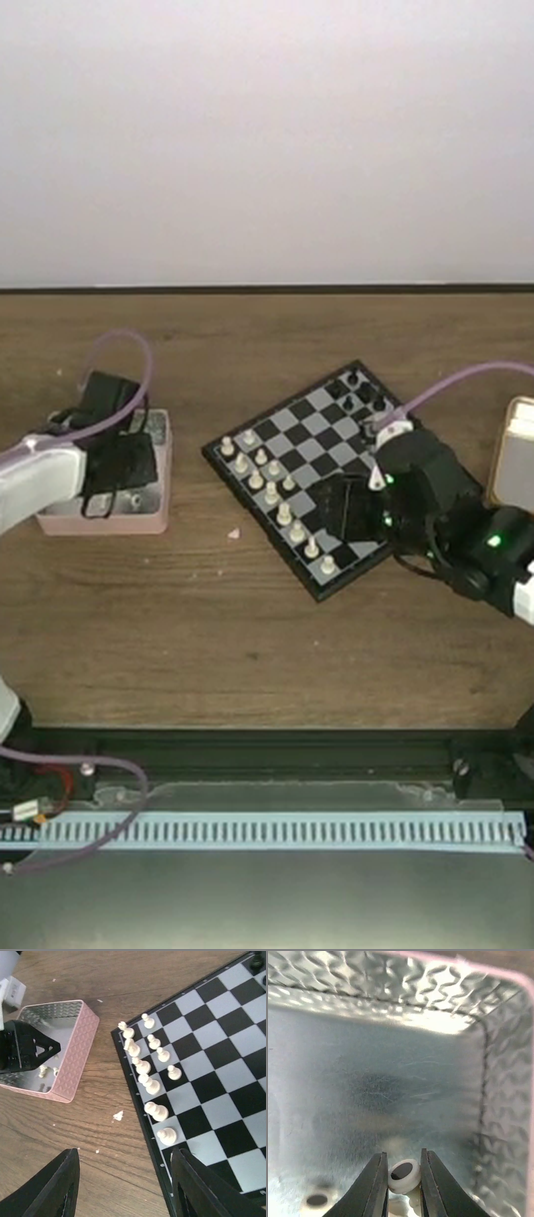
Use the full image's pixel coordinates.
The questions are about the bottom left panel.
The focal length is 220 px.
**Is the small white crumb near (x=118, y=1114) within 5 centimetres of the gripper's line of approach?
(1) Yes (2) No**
(2)

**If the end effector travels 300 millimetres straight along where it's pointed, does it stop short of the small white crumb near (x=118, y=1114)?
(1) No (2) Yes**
(1)

